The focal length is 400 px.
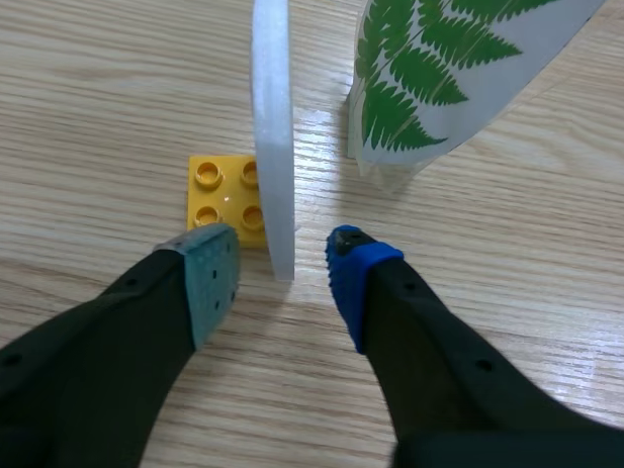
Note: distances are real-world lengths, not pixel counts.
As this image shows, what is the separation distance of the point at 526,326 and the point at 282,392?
0.110 m

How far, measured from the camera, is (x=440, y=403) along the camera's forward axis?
0.061 meters

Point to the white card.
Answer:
(273,120)

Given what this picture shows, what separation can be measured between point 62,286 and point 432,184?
6.23 inches

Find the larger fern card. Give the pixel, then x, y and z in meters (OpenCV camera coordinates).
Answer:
(435, 70), at (0.032, -0.042, 0.101)

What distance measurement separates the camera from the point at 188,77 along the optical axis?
0.172 metres

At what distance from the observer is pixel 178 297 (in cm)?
8.4

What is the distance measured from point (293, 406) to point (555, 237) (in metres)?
0.140

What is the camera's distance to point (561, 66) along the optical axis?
0.196 m

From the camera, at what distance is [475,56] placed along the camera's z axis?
0.295 ft

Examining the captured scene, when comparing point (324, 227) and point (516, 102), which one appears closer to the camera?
point (324, 227)

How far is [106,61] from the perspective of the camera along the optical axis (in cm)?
16.9

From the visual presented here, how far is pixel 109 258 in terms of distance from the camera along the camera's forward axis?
156mm

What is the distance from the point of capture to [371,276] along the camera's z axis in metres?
0.088

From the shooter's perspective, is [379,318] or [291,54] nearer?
[379,318]

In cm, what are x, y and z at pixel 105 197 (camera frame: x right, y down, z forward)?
(-8.3, -1.5, 16.0)

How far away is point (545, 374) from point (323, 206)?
122 millimetres

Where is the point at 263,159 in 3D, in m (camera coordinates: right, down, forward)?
(-0.009, -0.014, 0.072)

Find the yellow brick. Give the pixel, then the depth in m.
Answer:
(217, 191), 0.147 m

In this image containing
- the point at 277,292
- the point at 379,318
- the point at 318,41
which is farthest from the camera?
the point at 318,41
